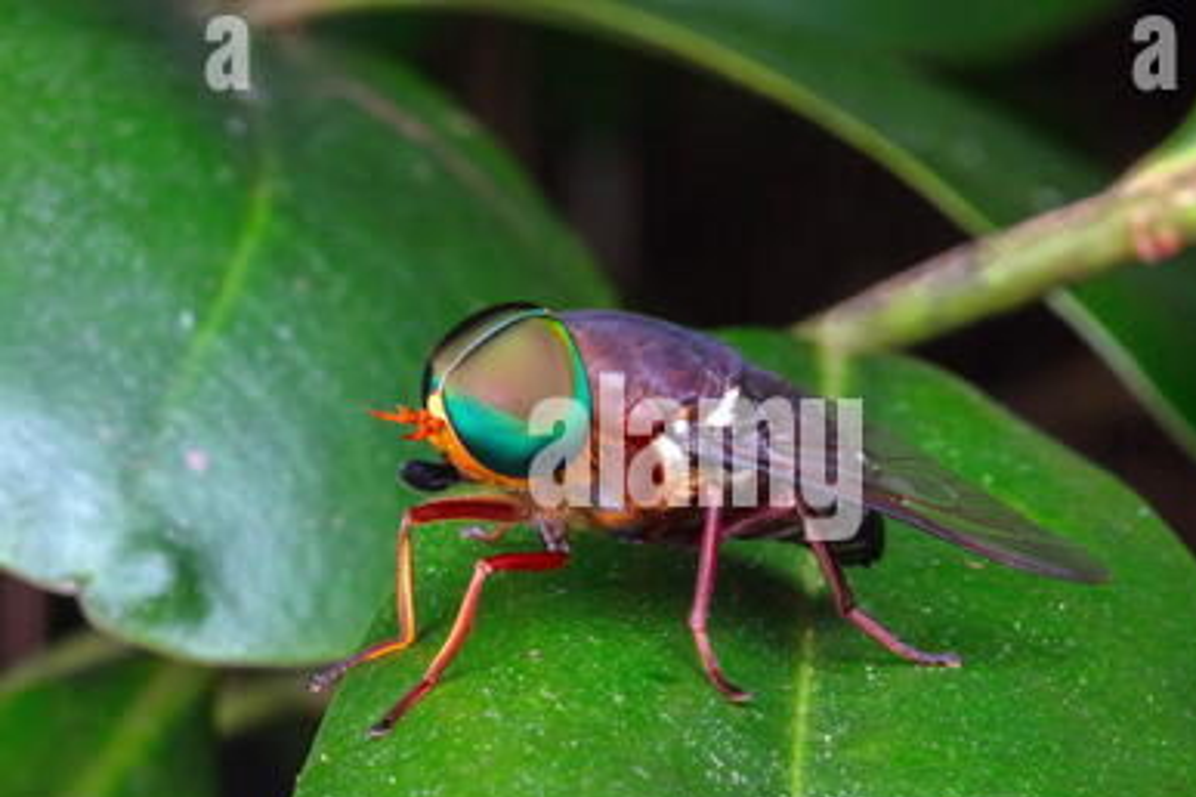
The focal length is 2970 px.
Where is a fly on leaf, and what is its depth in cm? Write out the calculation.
Pixel: (665, 471)
Opposite edges: (381, 415), (1104, 569)
Size in pixels = sqrt((1104 - 381)**2 + (569 - 415)**2) = 739 px
Actual size ~ 1.6 cm
Depth = focal length * actual size / size in pixels = 2970 * 1.6 / 739 = 6.4 cm
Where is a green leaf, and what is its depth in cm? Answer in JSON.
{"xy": [826, 733], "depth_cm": 6.1}
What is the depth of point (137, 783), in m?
0.086
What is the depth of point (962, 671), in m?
0.063
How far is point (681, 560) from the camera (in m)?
0.070
